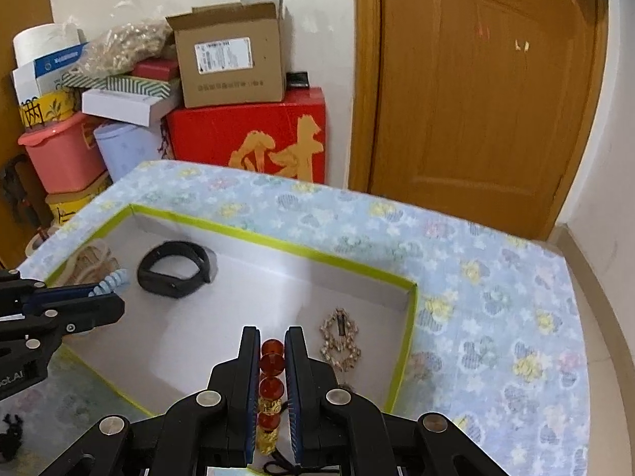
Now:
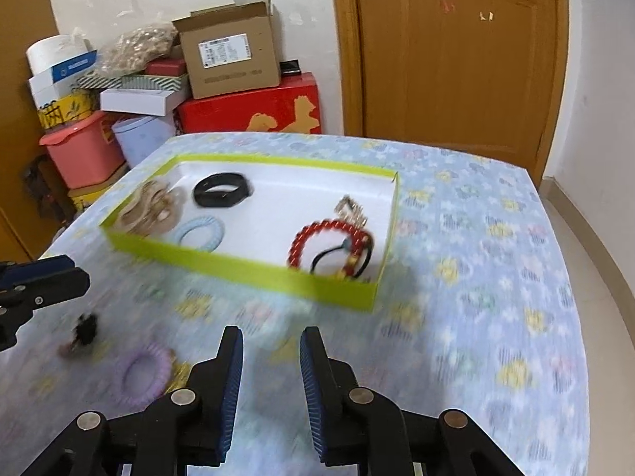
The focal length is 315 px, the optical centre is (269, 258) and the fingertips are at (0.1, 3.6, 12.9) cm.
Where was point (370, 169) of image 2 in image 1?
[377, 270]
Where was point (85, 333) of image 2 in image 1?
[7, 446]
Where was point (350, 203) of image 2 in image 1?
[343, 322]
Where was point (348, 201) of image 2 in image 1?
[340, 319]
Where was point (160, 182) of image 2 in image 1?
[99, 249]
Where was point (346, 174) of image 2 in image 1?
[344, 272]
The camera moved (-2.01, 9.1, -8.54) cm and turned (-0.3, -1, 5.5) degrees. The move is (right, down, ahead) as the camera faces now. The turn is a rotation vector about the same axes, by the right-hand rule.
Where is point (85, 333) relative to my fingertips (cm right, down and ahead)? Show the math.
Same point in image 1: (7, 446)
Lens distortion: too large to triangulate
Depth by eye ≈ 22.5 cm
Right of the camera ≈ -15.3 cm
Down from the camera ≈ 6.2 cm
Offset = (right, down, depth) - fingertips = (-15.3, 6.2, 22.5) - (0.1, 3.6, 12.9) = (-15.4, 2.6, 9.6) cm
If I closed now, would that point be between the fingertips? no
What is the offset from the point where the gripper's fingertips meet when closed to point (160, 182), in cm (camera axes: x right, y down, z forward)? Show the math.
Same point in image 1: (99, 249)
Lens distortion: too large to triangulate
Depth by eye ≈ 32.9 cm
Right of the camera ≈ -12.1 cm
Down from the camera ≈ -8.5 cm
Offset = (right, down, depth) - fingertips = (-12.1, -8.5, 32.9) - (0.1, 3.6, 12.9) = (-12.2, -12.1, 20.0) cm
If I closed now, would that point be between the fingertips? no
